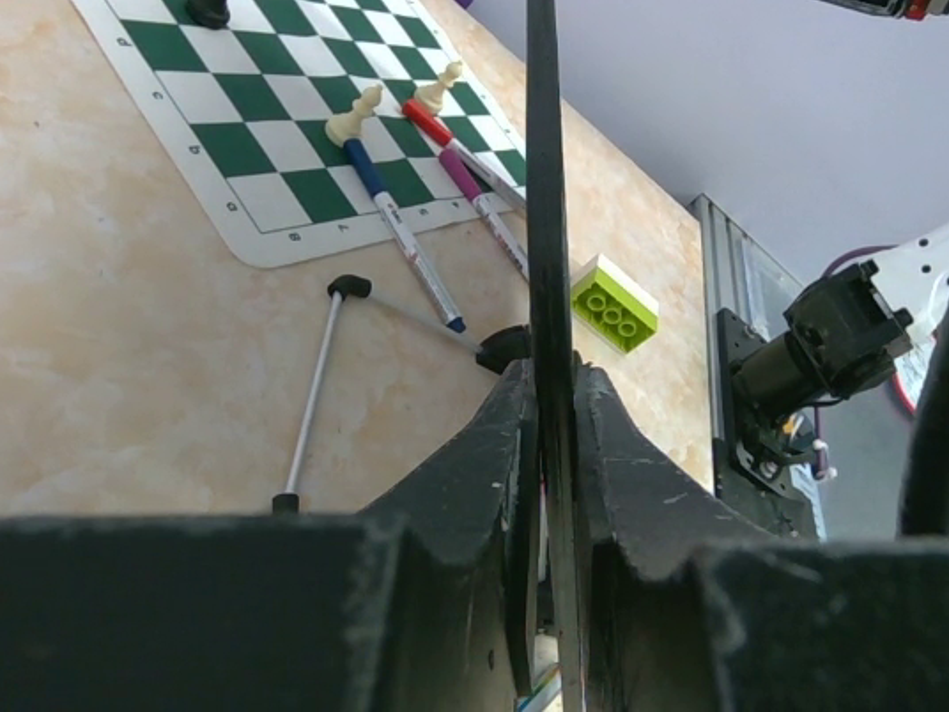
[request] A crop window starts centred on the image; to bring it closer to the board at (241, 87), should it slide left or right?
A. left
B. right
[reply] A
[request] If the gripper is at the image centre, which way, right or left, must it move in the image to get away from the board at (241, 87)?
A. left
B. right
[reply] B
